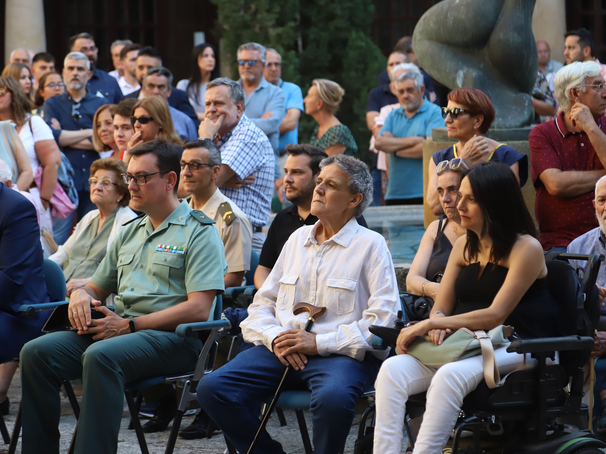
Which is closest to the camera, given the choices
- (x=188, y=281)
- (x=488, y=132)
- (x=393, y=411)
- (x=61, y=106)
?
(x=393, y=411)

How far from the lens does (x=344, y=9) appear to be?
24406 mm

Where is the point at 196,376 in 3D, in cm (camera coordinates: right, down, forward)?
(-51, 72, 827)

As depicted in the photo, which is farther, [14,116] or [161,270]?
[14,116]

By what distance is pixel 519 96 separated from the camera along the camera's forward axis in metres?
13.2

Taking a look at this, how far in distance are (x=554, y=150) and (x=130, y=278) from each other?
2760 mm

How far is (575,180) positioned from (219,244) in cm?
223

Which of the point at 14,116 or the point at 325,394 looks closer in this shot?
the point at 325,394

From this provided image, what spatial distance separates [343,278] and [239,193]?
408 centimetres

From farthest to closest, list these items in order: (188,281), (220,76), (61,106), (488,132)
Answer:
(220,76) → (61,106) → (488,132) → (188,281)

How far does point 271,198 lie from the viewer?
39.7 feet

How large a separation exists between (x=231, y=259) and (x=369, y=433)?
2.97 m

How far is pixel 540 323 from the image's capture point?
23.4 feet

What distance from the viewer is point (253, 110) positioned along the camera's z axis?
15657 millimetres

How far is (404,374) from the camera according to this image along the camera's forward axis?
6925 mm

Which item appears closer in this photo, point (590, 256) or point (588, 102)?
point (590, 256)

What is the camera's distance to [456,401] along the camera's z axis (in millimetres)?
6550

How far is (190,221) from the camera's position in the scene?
882 centimetres

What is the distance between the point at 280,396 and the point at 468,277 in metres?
1.01

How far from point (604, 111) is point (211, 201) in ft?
7.99

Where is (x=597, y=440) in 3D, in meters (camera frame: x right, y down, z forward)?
(1.17, 0.85, 6.81)

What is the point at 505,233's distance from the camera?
714 cm

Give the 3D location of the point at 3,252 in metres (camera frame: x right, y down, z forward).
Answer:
(-1.61, 0.14, 9.24)
